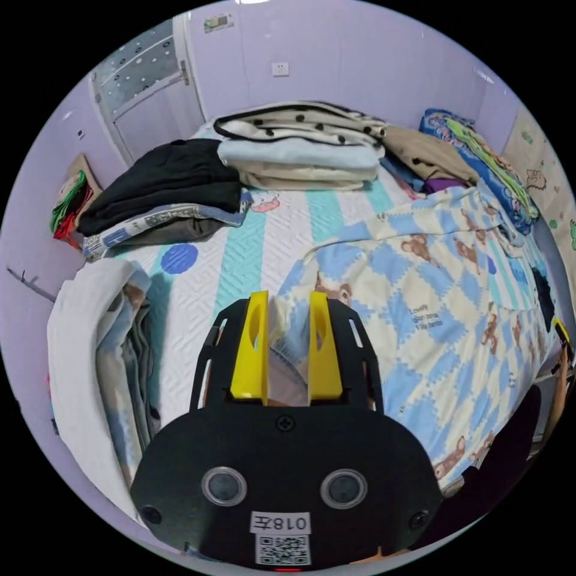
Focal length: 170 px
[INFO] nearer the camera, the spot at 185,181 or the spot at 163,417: the spot at 163,417
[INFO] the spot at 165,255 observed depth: 391 mm
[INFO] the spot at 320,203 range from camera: 473 mm
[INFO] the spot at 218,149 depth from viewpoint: 333 mm
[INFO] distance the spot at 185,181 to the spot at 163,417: 563 mm
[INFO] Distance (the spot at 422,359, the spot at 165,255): 679 mm
